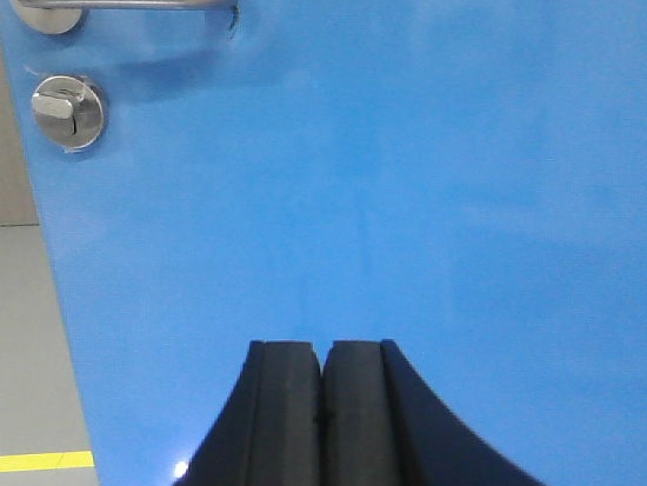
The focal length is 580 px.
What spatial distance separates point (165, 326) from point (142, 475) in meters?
0.168

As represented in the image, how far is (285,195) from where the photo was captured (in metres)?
0.450

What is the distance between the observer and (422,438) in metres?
0.084

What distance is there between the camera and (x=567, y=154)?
1.415 feet

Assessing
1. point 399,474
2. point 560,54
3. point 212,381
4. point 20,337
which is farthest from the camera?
point 20,337

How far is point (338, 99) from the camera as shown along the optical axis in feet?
1.379

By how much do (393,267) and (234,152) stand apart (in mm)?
156

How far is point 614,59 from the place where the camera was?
405 mm

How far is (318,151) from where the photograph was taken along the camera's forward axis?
43.6 cm

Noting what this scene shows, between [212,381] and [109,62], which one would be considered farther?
[212,381]

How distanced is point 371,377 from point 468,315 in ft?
1.322

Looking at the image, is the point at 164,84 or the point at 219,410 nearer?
the point at 164,84

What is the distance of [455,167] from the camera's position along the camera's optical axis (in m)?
0.437

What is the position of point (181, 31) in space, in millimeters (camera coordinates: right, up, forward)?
(-100, 149, 406)

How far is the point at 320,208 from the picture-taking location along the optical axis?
453 millimetres

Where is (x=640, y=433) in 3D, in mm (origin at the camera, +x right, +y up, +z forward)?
(284, -171, 531)

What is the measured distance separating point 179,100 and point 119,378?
0.841ft

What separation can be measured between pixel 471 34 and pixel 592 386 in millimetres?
319

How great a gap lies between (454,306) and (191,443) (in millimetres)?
274

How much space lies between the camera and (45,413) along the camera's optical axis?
161.8 cm

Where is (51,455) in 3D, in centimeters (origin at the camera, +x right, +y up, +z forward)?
(-67.7, -53.0, 146.3)

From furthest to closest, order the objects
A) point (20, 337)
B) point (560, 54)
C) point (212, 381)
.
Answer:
1. point (20, 337)
2. point (212, 381)
3. point (560, 54)
